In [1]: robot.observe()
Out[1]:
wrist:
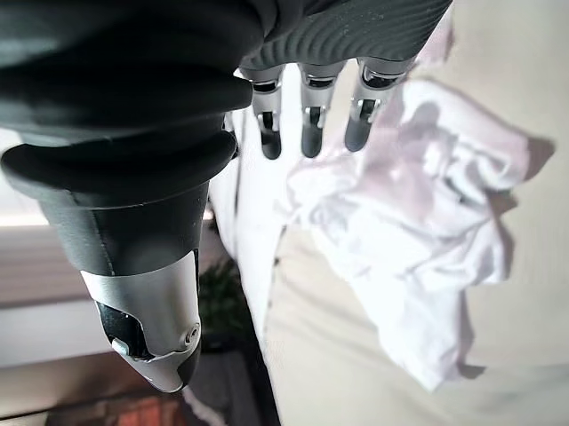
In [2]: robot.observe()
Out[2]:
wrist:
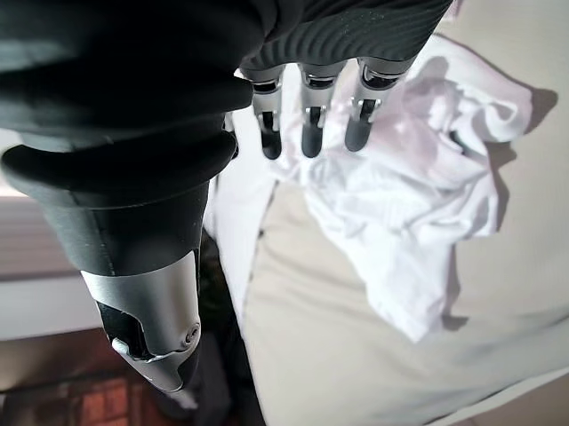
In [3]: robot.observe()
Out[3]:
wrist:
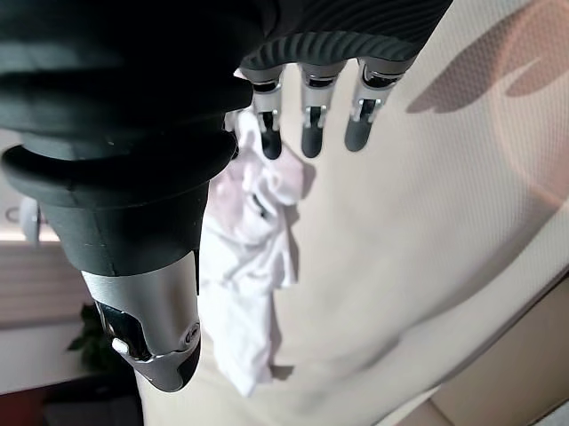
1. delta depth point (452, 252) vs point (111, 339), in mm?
Around 136 mm
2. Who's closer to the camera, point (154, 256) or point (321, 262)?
Point (154, 256)
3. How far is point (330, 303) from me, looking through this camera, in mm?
Around 252 mm
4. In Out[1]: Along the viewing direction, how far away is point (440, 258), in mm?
Around 240 mm
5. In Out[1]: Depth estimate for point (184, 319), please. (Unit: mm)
Around 71 mm
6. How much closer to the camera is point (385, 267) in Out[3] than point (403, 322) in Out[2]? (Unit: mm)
69 mm
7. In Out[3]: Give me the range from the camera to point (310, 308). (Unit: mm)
Around 262 mm
